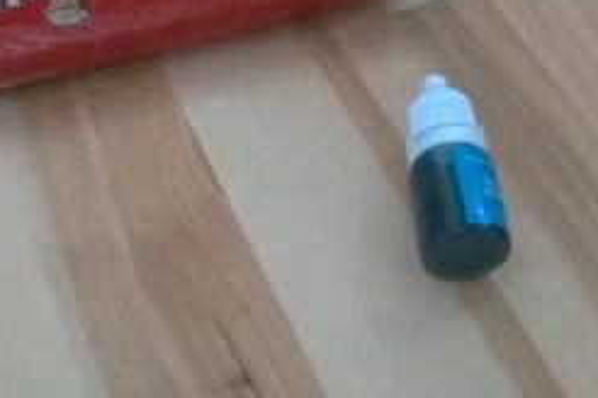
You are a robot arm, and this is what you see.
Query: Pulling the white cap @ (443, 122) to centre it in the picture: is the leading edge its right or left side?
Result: left
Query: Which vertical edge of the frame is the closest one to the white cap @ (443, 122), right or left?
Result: right
